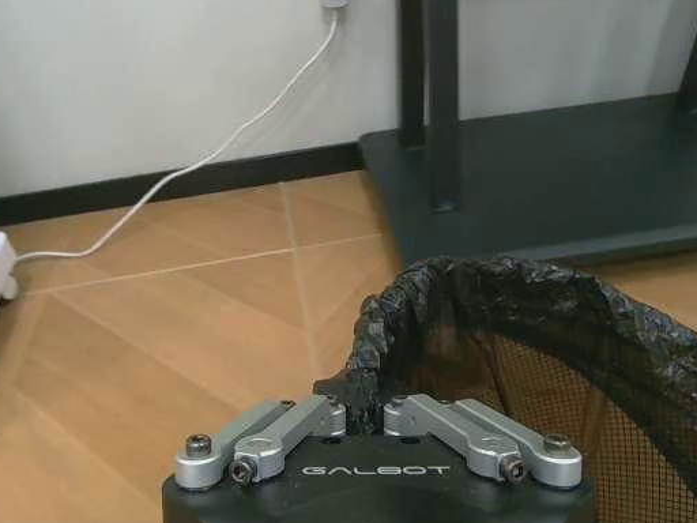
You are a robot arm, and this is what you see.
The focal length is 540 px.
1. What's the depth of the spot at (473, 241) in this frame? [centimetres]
72.9 cm from the camera.
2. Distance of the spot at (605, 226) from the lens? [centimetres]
The depth is 73.5 cm.
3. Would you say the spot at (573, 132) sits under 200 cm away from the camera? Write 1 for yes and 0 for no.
1
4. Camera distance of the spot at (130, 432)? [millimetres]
Around 621 mm.
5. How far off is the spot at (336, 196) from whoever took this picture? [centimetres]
That's 101.2 cm.
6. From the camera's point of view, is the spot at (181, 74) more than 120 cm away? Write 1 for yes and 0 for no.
0
